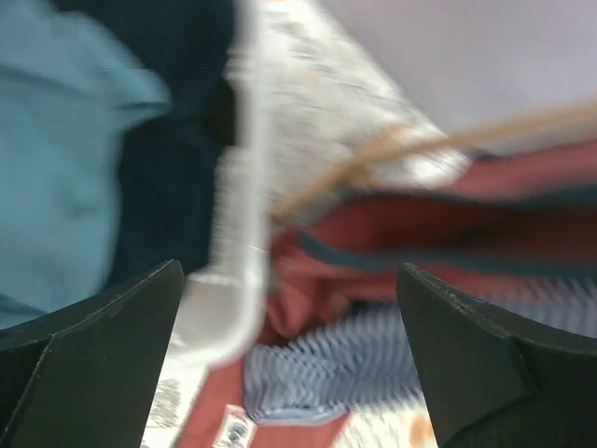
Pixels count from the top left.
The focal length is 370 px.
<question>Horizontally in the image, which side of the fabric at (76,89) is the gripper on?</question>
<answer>Right.</answer>
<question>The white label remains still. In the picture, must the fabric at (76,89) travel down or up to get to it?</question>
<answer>Down.</answer>
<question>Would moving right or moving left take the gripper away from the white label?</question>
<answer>Right.</answer>
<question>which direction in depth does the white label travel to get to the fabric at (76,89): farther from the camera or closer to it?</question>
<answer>Closer.</answer>
